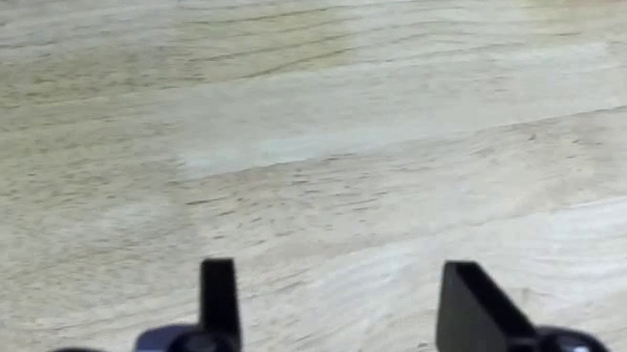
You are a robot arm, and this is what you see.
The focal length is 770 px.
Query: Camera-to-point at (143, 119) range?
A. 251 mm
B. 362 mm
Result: B
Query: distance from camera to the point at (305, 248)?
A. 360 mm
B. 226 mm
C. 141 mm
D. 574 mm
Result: A
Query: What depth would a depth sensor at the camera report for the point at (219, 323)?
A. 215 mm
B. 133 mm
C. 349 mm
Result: B
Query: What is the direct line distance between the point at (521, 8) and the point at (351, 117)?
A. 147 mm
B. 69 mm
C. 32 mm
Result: A
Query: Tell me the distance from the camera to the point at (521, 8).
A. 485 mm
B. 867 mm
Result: A
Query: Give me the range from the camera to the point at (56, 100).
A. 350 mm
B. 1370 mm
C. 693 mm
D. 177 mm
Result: A
